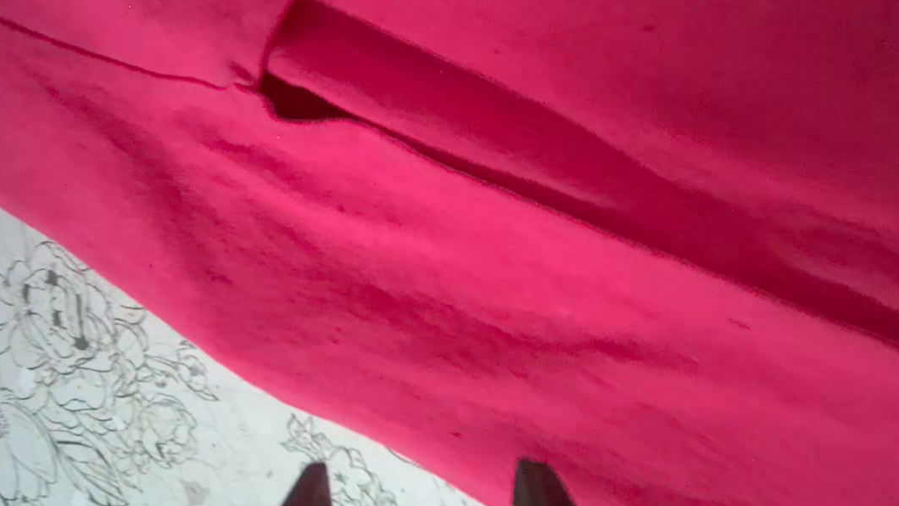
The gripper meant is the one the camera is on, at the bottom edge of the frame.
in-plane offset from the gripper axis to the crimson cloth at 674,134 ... 61 mm right, 32 mm up
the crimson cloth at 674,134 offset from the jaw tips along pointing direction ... 70 mm
